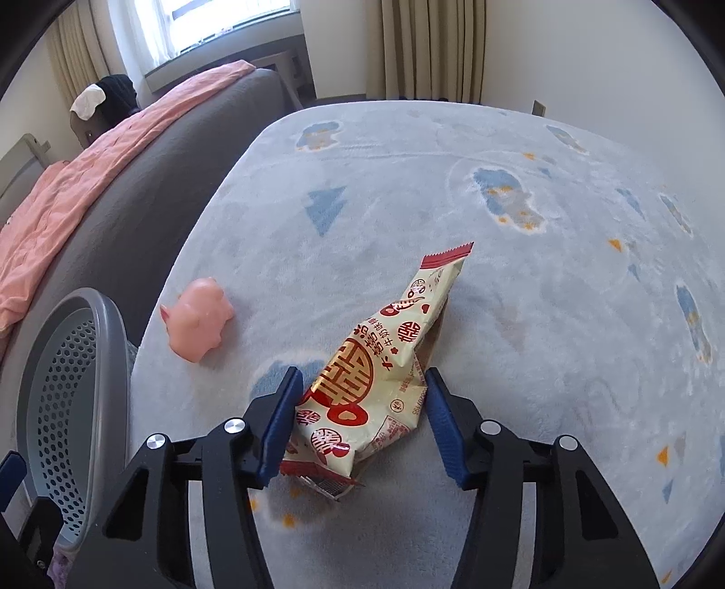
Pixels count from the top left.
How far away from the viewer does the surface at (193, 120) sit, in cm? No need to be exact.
42 centimeters
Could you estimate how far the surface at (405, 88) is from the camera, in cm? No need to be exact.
129 centimeters
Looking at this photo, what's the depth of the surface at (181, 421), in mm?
119 millimeters
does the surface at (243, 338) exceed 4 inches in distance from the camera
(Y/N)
Y
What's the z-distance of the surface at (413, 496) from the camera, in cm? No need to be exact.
10 centimeters
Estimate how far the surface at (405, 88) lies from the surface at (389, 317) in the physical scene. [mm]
1757 millimeters
